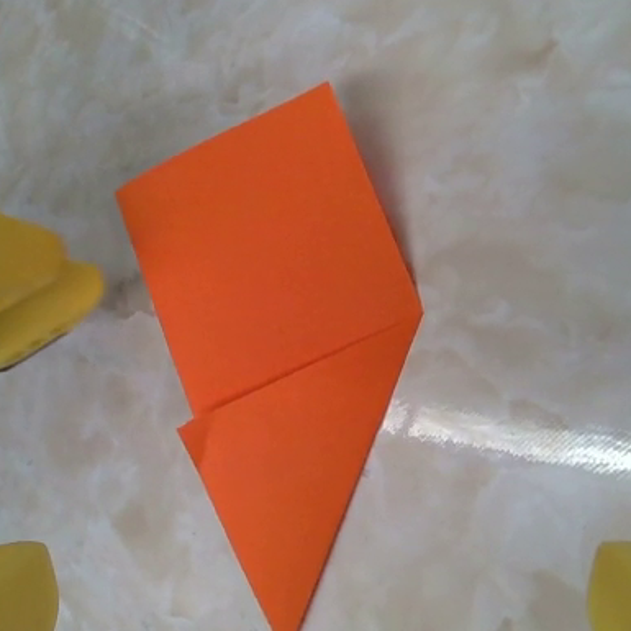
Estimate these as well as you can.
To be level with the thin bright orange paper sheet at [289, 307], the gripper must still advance 6 in.
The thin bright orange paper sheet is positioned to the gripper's left.
